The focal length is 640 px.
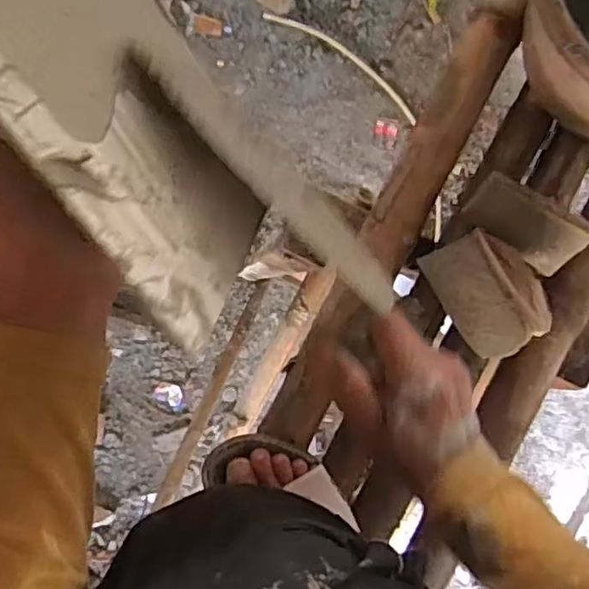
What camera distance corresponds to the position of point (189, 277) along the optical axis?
0.249m

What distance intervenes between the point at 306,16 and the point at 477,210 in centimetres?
196.2

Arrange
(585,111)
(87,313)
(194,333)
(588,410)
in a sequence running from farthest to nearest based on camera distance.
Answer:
1. (588,410)
2. (585,111)
3. (87,313)
4. (194,333)

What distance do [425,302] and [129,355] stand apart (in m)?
1.811

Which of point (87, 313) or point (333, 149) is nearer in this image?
point (87, 313)

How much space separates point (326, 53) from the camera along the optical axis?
7.592 feet

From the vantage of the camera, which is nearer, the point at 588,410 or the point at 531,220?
the point at 531,220

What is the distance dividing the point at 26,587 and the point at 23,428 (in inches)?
2.63

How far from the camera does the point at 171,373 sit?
7.716ft

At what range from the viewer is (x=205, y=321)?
25.1 centimetres

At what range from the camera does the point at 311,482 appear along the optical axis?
1.981ft

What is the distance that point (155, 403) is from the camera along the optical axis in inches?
92.38

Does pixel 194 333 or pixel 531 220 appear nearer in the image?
pixel 194 333

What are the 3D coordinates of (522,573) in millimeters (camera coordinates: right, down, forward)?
(124, 152, 333)

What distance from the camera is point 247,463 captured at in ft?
2.015

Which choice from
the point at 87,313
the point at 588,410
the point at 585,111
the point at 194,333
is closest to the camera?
the point at 194,333

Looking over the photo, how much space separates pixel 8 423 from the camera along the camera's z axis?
263 mm

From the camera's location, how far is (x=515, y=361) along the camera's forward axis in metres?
0.658

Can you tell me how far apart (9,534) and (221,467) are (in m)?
0.366

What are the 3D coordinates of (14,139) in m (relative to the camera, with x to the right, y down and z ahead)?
(-0.082, -0.045, 0.195)

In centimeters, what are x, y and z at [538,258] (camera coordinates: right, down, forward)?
(24.1, -3.2, 63.1)

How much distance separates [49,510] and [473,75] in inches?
21.75

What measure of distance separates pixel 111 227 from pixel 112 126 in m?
0.038
